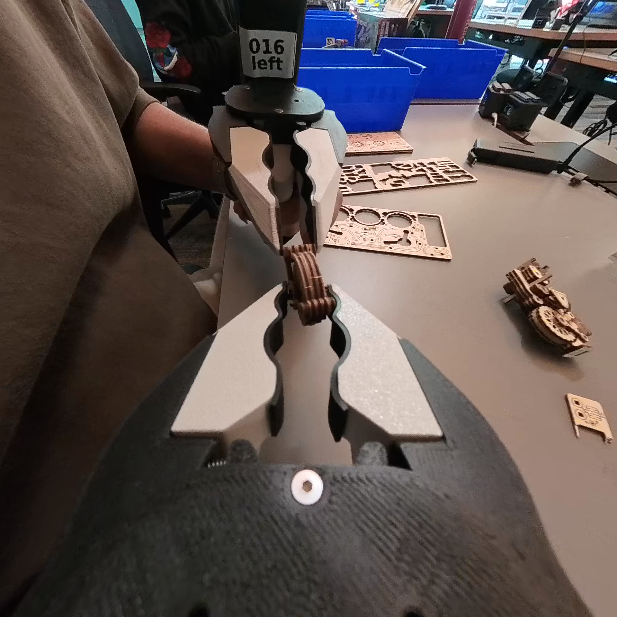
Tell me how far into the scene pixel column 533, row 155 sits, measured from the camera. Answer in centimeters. 43.8 centimeters.
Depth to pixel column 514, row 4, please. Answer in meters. 2.598 meters.
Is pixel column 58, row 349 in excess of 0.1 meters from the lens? Yes.
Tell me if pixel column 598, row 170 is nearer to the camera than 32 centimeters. No.
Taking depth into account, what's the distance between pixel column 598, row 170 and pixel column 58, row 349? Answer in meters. 0.779 meters.
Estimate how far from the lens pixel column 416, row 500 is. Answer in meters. 0.048 meters.
